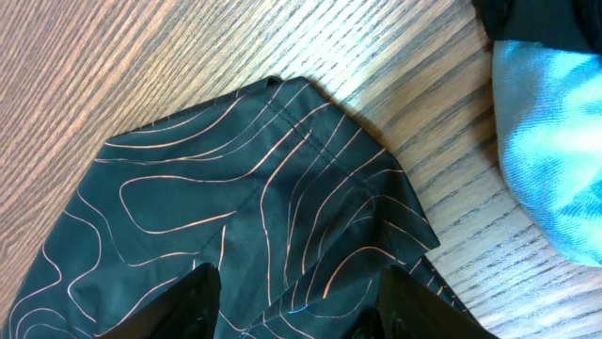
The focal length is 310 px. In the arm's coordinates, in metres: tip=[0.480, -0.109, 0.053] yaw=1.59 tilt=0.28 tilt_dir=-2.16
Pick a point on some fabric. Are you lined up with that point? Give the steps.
Fabric: pixel (546, 79)
Spot straight below the gripper: (324, 214)
Gap right in the picture ≈ 0.073 m
Gap up in the picture ≈ 0.061 m
Picture right, in the arm's axes = (cos(yaw), sin(yaw)) = (cos(1.59), sin(1.59)) = (-0.019, 1.000)
Picture up, in the arm's axes = (-sin(yaw), cos(yaw)) = (-1.000, -0.019)
Move = gap right · picture right + gap up · picture up = 0.073 · (-0.019, 1.000) + 0.061 · (-1.000, -0.019) = (-0.062, 0.072) m
New position = tip + move = (0.480, -0.109) + (-0.062, 0.072) = (0.418, -0.037) m
Distance to move = √((-0.062)² + 0.072²) = 0.095 m
Lined up (within 0.02 m)? 0.095 ≥ 0.02, so no
